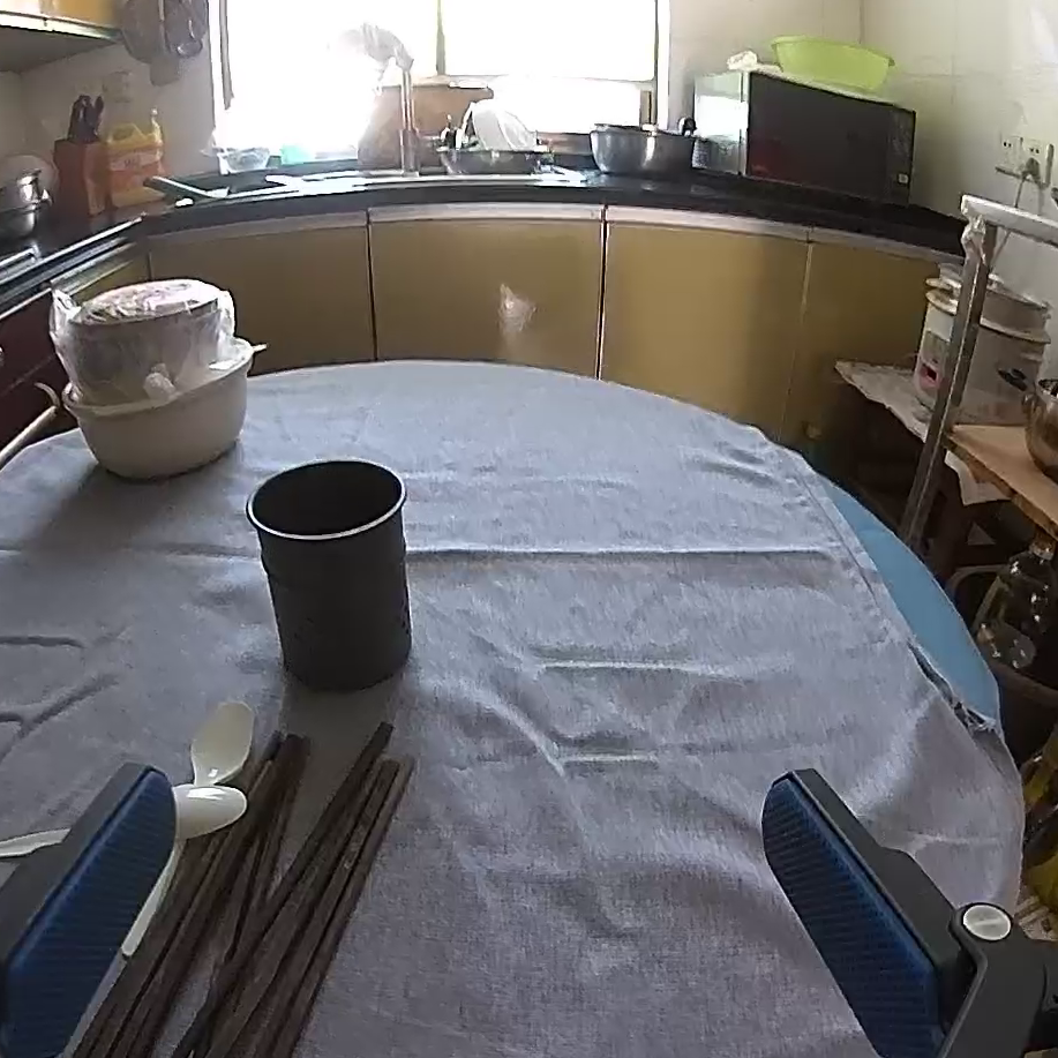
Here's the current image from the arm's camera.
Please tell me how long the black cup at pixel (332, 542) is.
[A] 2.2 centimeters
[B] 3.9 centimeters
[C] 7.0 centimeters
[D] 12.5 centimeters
[D]

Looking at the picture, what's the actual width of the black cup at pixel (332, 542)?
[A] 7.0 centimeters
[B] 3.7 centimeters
[A]

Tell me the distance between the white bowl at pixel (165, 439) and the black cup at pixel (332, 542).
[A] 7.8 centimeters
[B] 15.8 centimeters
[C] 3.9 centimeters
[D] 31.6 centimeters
[D]

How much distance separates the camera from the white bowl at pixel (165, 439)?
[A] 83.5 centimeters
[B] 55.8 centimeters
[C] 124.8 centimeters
[B]

